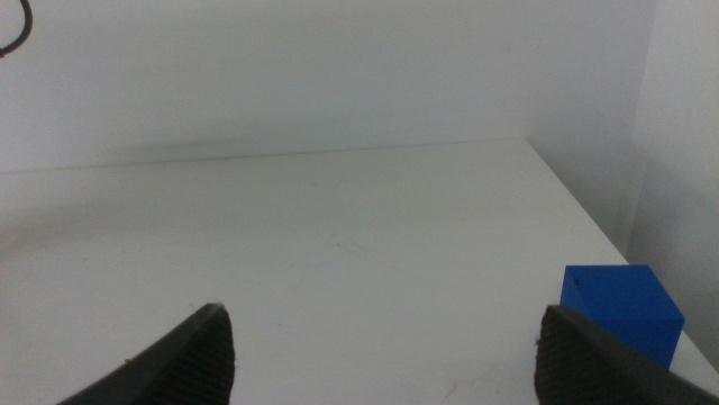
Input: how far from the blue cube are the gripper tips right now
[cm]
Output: 21.3
